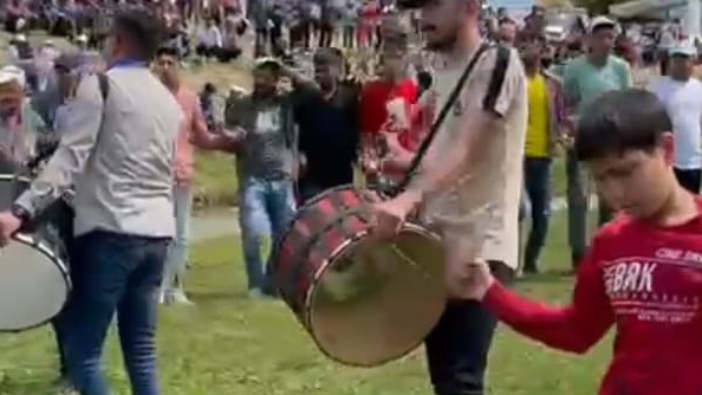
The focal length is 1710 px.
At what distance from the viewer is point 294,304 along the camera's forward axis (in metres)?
5.93

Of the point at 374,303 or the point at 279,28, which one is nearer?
the point at 374,303

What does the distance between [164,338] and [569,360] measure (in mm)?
2618

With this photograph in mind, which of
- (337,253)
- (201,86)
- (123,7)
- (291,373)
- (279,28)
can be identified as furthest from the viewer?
(279,28)

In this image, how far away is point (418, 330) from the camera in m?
5.80

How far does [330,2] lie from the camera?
39682mm

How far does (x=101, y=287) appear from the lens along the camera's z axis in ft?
20.7

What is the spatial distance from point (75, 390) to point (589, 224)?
838 cm

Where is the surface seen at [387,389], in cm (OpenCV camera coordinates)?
(18, 97, 868)

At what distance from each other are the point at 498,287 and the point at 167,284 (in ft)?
25.6

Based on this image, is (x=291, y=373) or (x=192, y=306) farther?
(x=192, y=306)

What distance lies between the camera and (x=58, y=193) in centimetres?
621

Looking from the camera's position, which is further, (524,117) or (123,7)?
(123,7)

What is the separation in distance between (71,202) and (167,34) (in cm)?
102

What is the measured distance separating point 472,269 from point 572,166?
897 cm

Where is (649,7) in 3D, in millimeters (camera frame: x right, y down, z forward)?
(8818, -5620, 51865)

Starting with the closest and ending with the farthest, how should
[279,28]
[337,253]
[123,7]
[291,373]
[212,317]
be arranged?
[337,253], [123,7], [291,373], [212,317], [279,28]

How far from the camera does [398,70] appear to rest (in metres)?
11.0

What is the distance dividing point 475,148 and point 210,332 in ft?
17.9

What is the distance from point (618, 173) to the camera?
4.06 meters

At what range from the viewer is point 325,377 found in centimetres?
909

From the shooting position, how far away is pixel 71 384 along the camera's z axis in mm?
8598

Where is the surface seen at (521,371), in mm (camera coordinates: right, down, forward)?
(901, 924, 9134)
